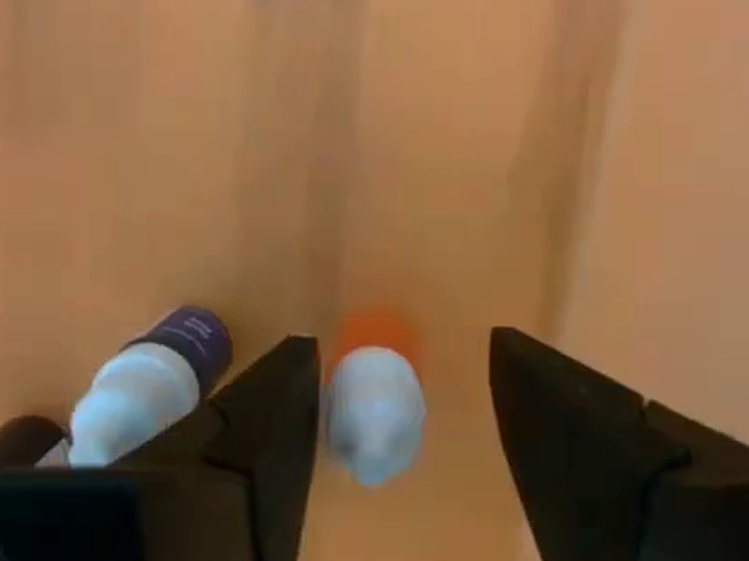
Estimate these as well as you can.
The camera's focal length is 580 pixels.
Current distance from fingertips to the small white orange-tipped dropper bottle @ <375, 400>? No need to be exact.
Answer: 2 cm.
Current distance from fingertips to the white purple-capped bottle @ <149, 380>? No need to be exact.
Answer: 5 cm.
